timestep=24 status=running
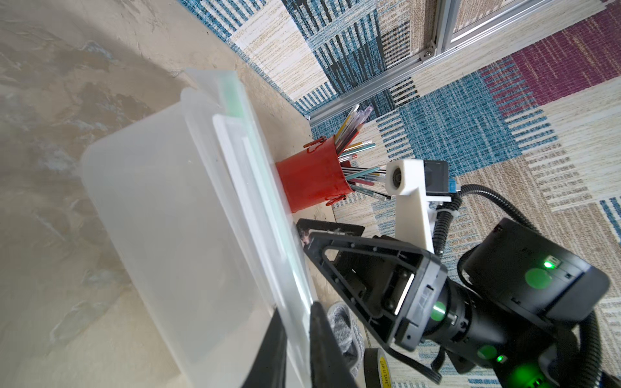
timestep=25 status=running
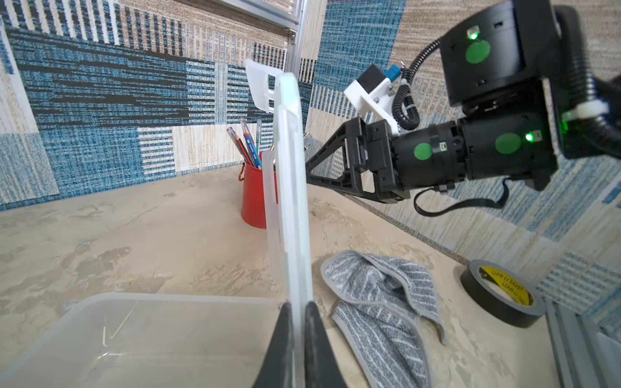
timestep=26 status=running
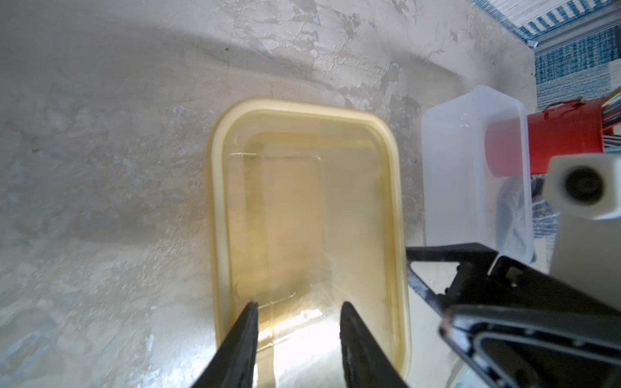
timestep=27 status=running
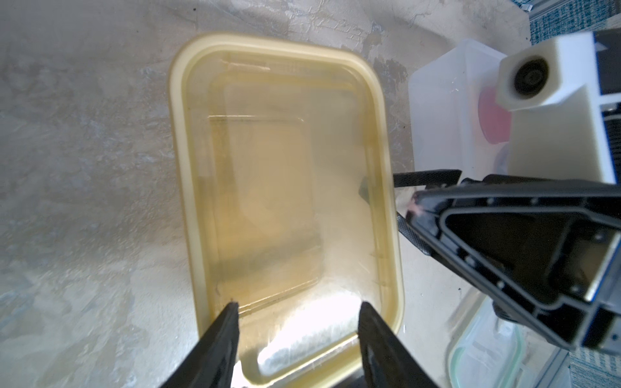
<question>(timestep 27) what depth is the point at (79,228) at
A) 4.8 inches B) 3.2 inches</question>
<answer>A)</answer>
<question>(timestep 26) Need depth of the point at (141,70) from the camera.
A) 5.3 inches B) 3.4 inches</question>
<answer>A)</answer>
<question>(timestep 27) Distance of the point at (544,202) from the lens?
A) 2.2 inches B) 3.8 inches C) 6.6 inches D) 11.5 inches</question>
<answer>B)</answer>
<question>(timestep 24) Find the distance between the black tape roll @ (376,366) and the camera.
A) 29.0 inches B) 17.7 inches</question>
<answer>B)</answer>
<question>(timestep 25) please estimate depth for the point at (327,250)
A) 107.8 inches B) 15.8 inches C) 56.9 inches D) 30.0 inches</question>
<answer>B)</answer>
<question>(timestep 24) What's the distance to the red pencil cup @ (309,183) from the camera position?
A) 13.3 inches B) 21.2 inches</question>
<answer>A)</answer>
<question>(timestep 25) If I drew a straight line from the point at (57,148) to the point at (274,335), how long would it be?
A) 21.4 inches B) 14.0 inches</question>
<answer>A)</answer>
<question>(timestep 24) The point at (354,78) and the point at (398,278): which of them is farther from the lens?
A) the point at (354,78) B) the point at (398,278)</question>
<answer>A)</answer>
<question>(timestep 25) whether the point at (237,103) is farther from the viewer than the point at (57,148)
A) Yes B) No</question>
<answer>A)</answer>
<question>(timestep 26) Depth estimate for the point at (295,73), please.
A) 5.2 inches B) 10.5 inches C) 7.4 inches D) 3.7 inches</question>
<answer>C)</answer>
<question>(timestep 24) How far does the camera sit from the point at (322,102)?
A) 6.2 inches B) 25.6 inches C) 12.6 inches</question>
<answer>B)</answer>
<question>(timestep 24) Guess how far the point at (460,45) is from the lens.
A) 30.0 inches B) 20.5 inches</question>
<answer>B)</answer>
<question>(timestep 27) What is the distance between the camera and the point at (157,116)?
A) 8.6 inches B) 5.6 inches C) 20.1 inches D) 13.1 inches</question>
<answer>B)</answer>
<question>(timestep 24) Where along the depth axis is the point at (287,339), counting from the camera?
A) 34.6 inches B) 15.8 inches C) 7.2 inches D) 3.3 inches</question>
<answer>D)</answer>
